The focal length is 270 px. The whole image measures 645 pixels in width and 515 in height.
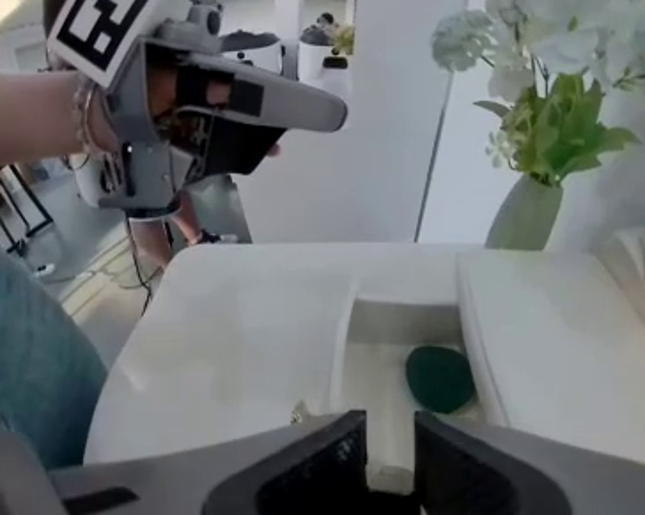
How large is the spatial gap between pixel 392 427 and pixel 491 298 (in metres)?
0.107

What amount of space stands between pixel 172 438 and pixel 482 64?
0.704m

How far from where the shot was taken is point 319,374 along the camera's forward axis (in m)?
0.199

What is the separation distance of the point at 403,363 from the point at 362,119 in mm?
669

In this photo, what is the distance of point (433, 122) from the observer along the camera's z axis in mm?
647

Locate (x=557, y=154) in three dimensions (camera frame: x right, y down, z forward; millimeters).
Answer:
(146, -72, 125)

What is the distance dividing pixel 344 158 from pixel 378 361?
0.681 m

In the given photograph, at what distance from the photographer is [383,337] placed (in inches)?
7.41

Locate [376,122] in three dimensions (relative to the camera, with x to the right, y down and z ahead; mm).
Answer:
(132, -366, 676)

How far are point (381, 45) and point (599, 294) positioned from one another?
0.687 meters

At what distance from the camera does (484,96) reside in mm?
408

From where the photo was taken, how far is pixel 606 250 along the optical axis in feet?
0.425

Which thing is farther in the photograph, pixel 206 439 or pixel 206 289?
pixel 206 289

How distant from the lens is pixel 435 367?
0.561ft

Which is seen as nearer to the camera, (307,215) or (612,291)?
(612,291)

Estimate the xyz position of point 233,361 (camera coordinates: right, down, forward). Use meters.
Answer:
(-0.077, 0.085, 0.214)

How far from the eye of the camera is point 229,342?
9.01 inches

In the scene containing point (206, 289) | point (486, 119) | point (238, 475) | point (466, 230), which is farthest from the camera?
point (466, 230)

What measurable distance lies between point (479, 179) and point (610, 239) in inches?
13.86

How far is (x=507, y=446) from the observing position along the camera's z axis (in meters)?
0.056

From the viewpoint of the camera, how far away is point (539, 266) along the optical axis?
5.62 inches

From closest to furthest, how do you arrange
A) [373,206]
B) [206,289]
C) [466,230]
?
[206,289] < [466,230] < [373,206]

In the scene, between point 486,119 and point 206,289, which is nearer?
point 206,289
